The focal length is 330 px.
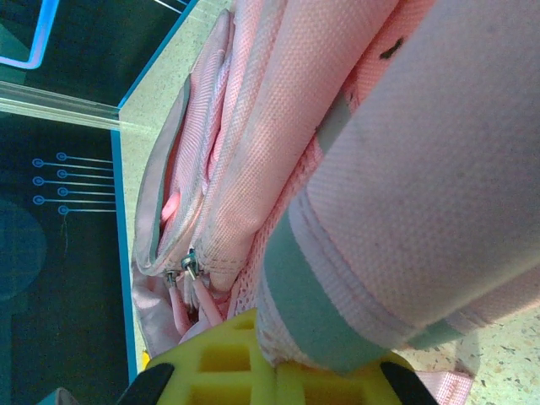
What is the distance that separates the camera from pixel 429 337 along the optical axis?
55 mm

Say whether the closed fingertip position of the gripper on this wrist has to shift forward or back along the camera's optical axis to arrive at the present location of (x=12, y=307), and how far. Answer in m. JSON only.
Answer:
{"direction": "forward", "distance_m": 0.446}

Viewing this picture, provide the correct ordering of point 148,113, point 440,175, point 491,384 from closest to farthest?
point 440,175 < point 491,384 < point 148,113

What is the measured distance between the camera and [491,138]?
1.61 inches

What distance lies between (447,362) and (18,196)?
0.690 meters

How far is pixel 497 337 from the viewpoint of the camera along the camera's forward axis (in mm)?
187

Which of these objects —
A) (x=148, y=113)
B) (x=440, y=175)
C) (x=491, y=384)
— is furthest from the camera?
(x=148, y=113)

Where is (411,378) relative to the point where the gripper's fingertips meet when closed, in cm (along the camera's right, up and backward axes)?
(2.3, 0.4, 3.5)

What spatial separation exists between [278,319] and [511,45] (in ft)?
0.174

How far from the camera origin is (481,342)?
0.630 ft

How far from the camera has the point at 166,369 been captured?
0.203 feet

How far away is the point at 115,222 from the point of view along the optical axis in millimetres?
685

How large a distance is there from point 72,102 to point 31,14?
201 mm

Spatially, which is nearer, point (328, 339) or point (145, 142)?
point (328, 339)

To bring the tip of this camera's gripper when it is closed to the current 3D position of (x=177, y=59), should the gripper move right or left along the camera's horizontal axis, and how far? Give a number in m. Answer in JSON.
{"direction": "left", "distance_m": 0.143}

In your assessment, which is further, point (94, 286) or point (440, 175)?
point (94, 286)

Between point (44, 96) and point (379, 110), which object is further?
point (44, 96)

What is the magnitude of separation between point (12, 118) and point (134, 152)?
0.241 m

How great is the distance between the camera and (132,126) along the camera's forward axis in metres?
0.624

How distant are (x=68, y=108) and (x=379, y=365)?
0.765 meters

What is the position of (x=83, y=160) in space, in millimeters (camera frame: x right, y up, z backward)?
(-388, 93, -676)

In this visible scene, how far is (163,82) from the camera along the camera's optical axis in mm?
527

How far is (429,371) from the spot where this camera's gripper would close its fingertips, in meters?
0.166

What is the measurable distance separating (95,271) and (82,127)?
303 millimetres

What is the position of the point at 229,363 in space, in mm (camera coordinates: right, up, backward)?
(-9, -34, -71)

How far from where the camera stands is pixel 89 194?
66.7 centimetres

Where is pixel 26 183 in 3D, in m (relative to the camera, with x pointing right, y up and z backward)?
(-0.449, 0.041, -0.599)
